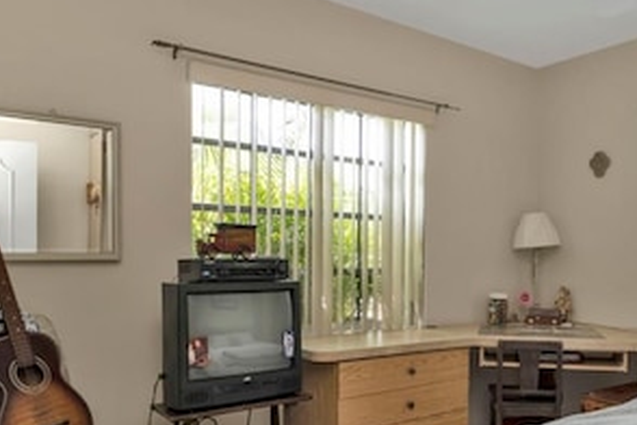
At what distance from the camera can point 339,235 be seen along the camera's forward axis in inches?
138

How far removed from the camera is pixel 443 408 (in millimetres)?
3109

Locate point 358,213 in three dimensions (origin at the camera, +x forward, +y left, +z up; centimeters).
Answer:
(358, -24, -1)

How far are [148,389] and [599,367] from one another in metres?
2.13

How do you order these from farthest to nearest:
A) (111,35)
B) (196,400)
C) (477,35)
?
(477,35) > (111,35) > (196,400)

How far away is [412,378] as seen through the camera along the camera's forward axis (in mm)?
3029

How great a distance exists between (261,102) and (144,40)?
1.85 ft

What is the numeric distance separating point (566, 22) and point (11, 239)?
2.91m

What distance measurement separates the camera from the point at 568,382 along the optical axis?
367cm

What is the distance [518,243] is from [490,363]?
1.09m

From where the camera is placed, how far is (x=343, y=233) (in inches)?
138

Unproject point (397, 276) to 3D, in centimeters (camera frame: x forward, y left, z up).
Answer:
(365, -46, -37)

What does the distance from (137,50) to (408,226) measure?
5.24 feet

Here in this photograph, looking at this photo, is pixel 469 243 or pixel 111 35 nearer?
pixel 111 35

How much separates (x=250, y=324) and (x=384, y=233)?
114cm

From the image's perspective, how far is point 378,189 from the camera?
3.66m

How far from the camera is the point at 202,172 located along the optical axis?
10.5 feet

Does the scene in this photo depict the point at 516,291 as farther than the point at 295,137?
Yes

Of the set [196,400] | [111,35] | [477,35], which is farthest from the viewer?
[477,35]

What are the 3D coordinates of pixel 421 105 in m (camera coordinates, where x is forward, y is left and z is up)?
(3.80, -0.62, 0.62)

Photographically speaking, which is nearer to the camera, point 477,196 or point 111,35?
point 111,35

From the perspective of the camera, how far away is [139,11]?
310 centimetres

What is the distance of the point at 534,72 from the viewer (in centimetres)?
437
